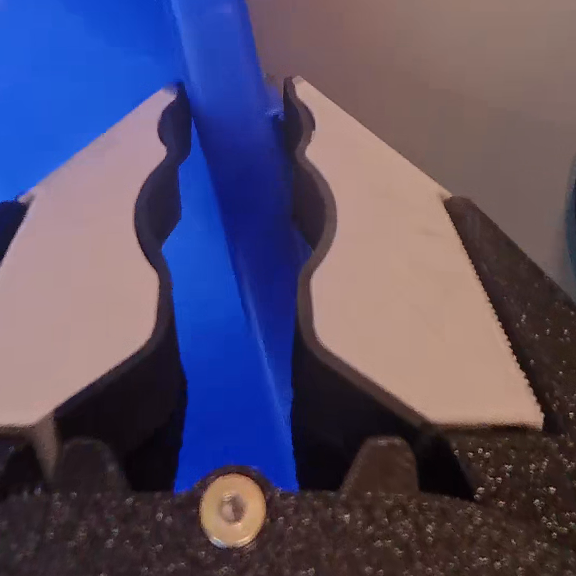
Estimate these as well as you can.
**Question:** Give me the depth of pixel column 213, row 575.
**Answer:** Pixel column 213, row 575 sits about 5.5 centimetres away.

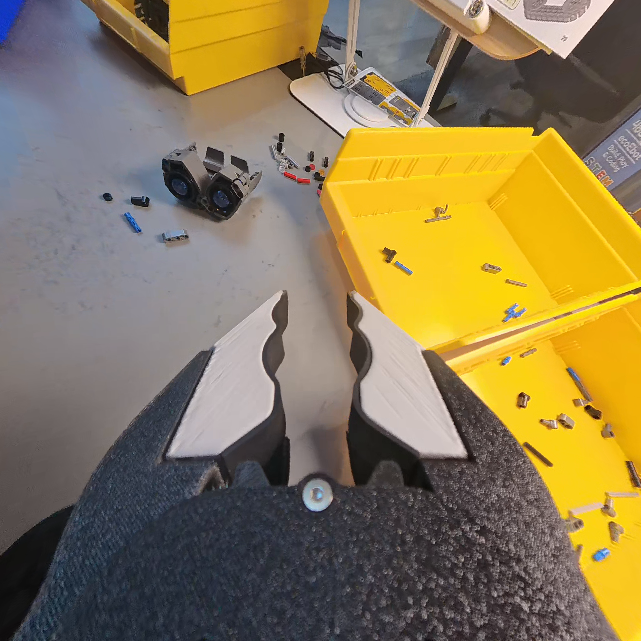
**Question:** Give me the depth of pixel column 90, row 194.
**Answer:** Pixel column 90, row 194 sits about 27.6 centimetres away.

